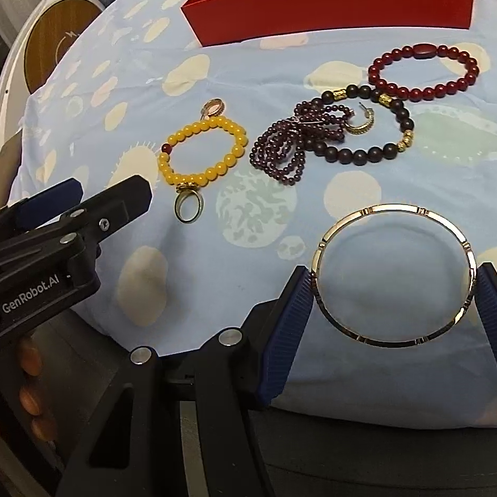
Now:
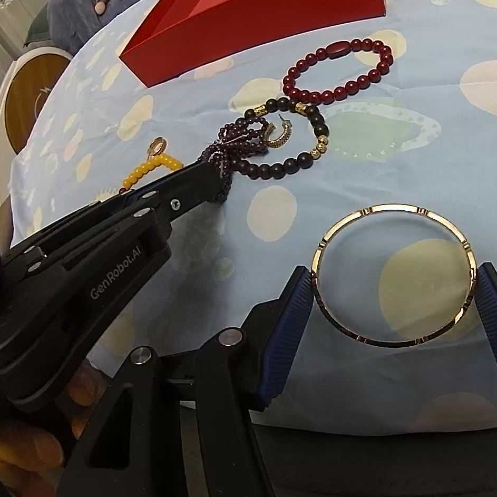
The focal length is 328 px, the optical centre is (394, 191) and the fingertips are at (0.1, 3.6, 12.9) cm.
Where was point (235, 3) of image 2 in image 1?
out of view
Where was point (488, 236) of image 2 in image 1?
out of view
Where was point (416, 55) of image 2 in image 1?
out of view
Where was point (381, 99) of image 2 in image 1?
[468, 108]
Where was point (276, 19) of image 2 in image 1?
[353, 8]
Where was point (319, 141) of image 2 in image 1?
[405, 135]
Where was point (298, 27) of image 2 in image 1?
[376, 21]
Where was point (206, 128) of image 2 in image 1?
[276, 99]
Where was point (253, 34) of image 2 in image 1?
[327, 17]
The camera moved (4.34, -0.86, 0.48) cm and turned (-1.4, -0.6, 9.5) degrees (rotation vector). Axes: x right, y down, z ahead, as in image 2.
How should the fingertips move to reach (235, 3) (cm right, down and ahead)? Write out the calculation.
Same point in image 1: out of view, so can't triangulate
Estimated depth ≈ 18.3 cm
Right of the camera ≈ -11.2 cm
Down from the camera ≈ -13.3 cm
Offset = (right, down, depth) - fingertips = (-11.2, -13.3, 18.3) - (0.1, 3.6, 12.9) = (-11.3, -16.9, 5.4) cm
Is that point where the fingertips would close? no
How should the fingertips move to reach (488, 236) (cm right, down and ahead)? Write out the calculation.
Same point in image 1: out of view, so can't triangulate
Estimated depth ≈ 13.5 cm
Right of the camera = (x - centre x) · depth / focal length = (488 - 394) · 13.5 / 328 = 3.9 cm
Down from the camera = (y - centre y) · depth / focal length = (236 - 191) · 13.5 / 328 = 1.9 cm
Offset = (right, down, depth) - fingertips = (3.9, 1.9, 13.5) - (0.1, 3.6, 12.9) = (3.8, -1.7, 0.6) cm
Is that point where the fingertips would close? maybe
